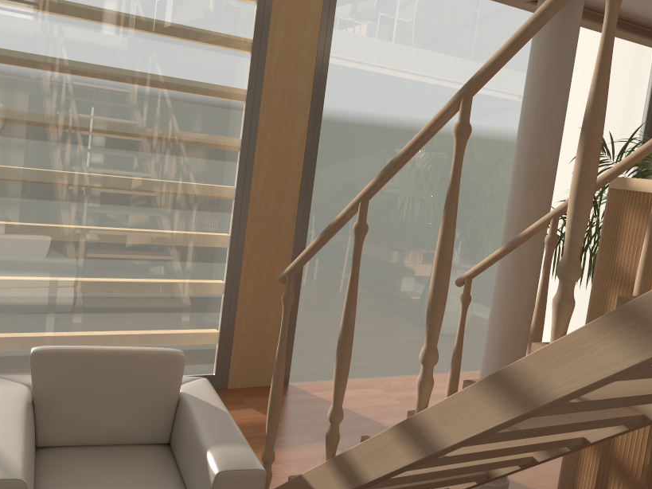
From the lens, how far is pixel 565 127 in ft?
19.3

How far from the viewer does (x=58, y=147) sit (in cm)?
380

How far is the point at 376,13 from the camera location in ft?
15.5

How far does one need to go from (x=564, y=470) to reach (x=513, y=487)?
0.59 metres

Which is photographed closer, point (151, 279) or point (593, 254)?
point (151, 279)

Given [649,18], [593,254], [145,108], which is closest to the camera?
[649,18]

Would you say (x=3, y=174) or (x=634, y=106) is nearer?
(x=3, y=174)

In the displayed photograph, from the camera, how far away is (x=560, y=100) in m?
3.24

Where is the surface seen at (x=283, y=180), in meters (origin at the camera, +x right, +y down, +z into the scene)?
(-0.27, -0.42, 4.56)

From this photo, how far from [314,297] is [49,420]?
8.17 feet

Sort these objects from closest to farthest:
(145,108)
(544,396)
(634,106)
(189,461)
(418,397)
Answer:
(544,396) → (418,397) → (189,461) → (145,108) → (634,106)

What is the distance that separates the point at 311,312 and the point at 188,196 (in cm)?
123

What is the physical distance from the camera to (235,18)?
13.8ft

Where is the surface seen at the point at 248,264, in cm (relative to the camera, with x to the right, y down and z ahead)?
(-50, 13, 453)

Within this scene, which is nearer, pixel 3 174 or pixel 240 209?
pixel 3 174

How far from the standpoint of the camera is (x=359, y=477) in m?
2.25

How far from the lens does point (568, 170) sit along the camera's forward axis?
598cm

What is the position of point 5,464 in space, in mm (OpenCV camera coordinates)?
(-933, 640, 2032)

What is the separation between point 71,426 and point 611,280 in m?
2.21

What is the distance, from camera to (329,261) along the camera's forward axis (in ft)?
16.0

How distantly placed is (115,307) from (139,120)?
1104 millimetres

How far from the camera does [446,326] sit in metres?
5.55

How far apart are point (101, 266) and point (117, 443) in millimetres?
1588
